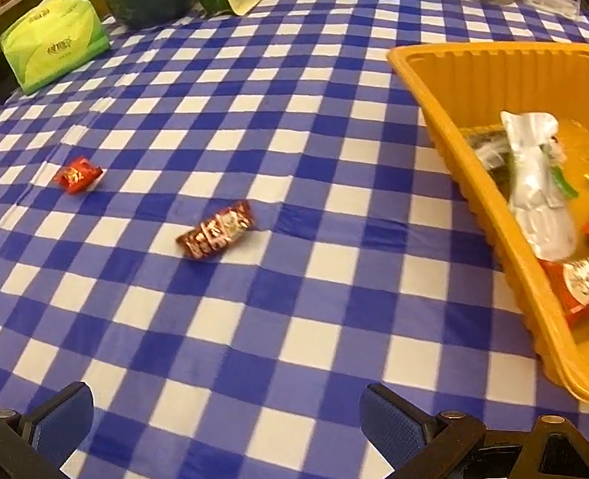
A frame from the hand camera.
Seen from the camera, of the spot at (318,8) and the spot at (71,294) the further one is the spot at (318,8).
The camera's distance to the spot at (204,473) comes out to 20.2cm.
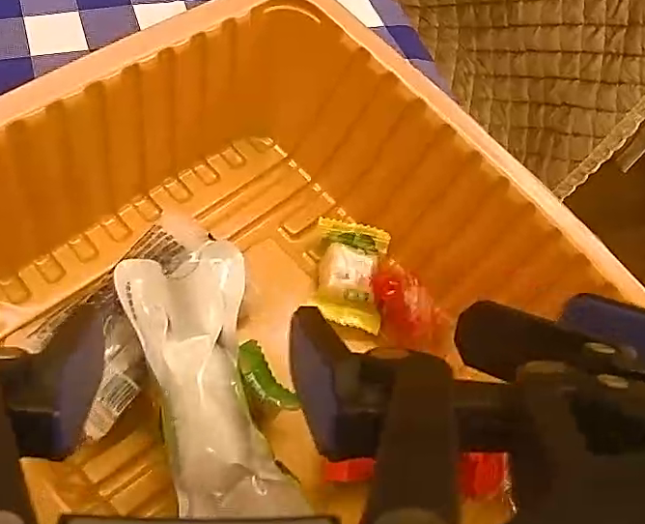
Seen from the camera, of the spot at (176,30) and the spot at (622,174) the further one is the spot at (622,174).
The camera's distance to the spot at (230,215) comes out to 30.1cm.
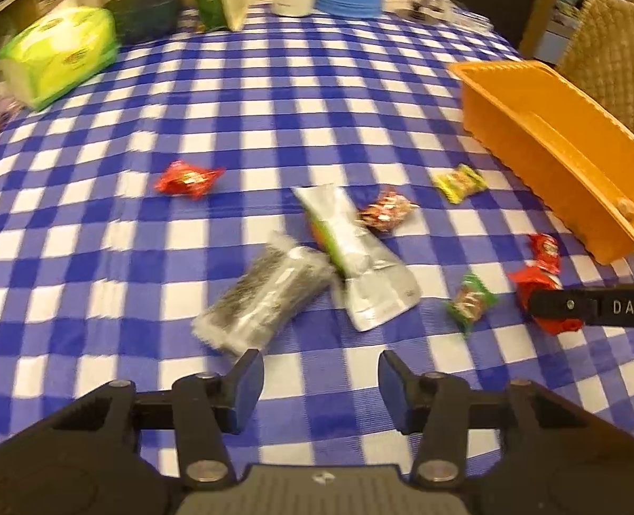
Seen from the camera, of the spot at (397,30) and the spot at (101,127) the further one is the spot at (397,30).
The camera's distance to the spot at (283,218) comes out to 29.6cm.
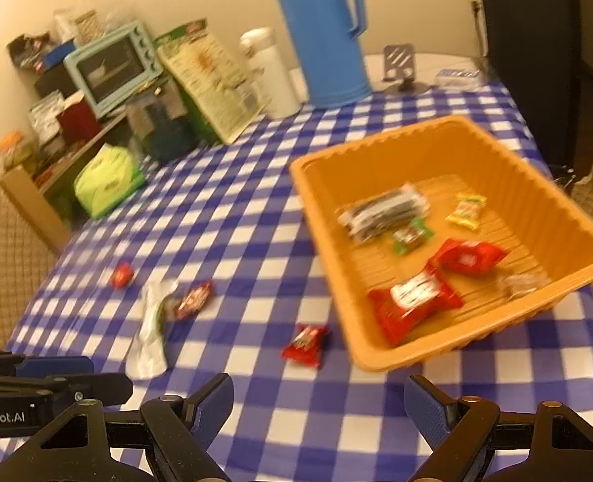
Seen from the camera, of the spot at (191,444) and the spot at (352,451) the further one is the spot at (352,451).
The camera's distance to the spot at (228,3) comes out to 123.9cm.
